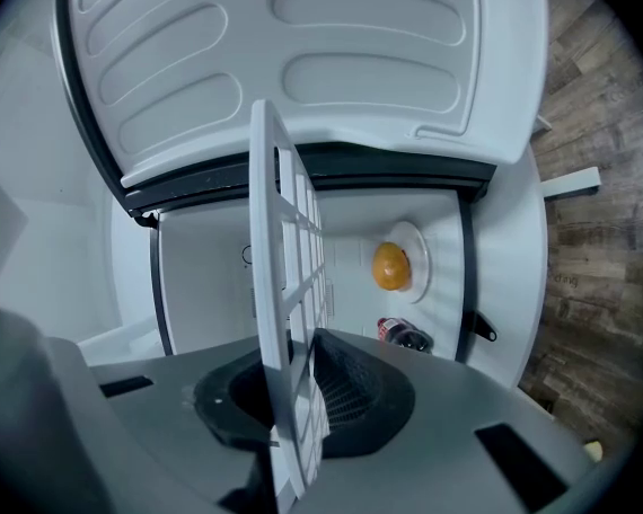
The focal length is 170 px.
Say the depth of pixel [396, 303]. I need it in mm. Answer in JSON. -> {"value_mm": 339}
Say the depth of pixel [226, 349]. I need it in mm. Answer in JSON. -> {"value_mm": 69}
Say the depth of pixel [407, 200]. I need it in mm. Answer in JSON. -> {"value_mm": 201}
Say the depth of pixel [379, 171]. I need it in mm. Answer in JSON. -> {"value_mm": 134}
Say the depth of pixel [398, 258]. I need it in mm. Answer in JSON. -> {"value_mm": 284}
